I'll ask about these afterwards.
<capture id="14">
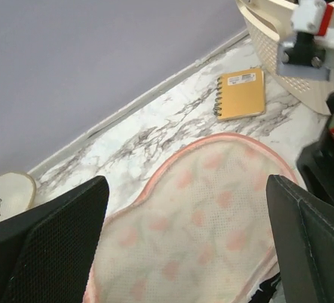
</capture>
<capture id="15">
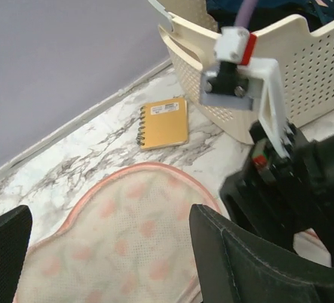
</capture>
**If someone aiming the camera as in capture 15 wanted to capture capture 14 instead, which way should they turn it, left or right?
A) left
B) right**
A) left

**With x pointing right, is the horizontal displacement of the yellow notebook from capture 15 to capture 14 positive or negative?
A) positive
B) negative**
A) positive

